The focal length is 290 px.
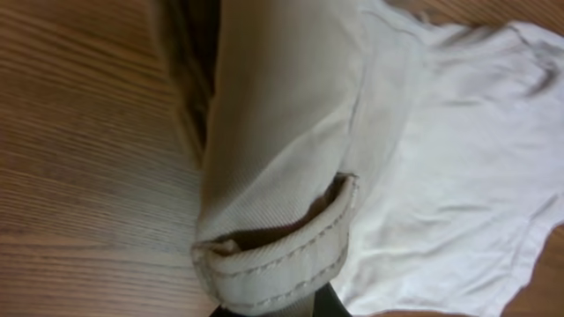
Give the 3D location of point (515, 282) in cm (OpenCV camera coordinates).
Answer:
(31.3, 16.5, 38.0)

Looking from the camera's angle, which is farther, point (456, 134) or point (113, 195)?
point (456, 134)

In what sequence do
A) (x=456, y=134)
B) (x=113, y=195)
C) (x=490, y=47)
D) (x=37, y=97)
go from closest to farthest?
(x=37, y=97)
(x=113, y=195)
(x=490, y=47)
(x=456, y=134)

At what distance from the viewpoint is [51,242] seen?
234mm

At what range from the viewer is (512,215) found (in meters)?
0.344

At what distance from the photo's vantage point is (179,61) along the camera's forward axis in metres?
0.210

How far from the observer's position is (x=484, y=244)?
0.344 meters

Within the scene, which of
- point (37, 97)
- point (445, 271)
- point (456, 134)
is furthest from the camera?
point (445, 271)

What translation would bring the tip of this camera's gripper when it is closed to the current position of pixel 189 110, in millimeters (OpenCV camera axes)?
(-72, -72, 128)

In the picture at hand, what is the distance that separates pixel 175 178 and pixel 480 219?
33.8cm

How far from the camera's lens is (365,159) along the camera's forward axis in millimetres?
254

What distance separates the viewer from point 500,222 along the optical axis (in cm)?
34.2

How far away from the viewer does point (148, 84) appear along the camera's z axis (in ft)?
0.697

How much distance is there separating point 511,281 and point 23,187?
54.6 centimetres

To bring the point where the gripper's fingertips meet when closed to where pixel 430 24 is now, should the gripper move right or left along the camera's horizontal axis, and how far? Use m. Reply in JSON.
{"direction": "right", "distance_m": 0.122}

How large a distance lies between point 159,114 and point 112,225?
106 millimetres

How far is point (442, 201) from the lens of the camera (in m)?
0.310

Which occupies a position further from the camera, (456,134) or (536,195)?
(536,195)

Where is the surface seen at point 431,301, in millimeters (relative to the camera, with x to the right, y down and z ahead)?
(181, 174, 346)

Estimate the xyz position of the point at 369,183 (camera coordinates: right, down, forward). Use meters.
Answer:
(0.082, 0.023, 0.269)

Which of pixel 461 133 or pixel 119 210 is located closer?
pixel 119 210

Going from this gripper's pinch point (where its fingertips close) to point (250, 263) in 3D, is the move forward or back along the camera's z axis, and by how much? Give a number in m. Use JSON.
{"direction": "back", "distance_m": 0.027}

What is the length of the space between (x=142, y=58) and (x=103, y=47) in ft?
0.083

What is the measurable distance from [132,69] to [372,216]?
0.817ft

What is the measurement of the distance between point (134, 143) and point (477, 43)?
30.5 cm

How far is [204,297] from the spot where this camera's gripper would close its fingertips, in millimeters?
232

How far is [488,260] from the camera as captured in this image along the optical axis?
354mm
